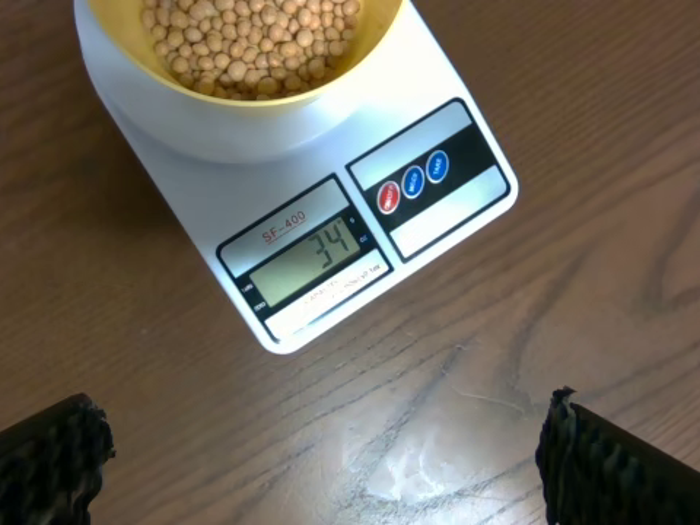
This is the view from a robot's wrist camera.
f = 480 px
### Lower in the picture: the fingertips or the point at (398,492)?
The point at (398,492)

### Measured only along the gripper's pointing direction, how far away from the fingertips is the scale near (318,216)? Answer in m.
0.141 m

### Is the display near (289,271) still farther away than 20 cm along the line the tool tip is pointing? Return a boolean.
False

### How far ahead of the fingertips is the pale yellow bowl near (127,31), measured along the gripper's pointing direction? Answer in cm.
12.4 cm

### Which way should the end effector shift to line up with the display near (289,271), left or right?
Left

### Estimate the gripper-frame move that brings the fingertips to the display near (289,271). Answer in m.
0.018 m left, 0.031 m down, 0.129 m forward

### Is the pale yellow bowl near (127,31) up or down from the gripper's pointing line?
Up

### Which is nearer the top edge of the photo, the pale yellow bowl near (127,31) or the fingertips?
The pale yellow bowl near (127,31)

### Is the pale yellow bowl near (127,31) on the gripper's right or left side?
Left

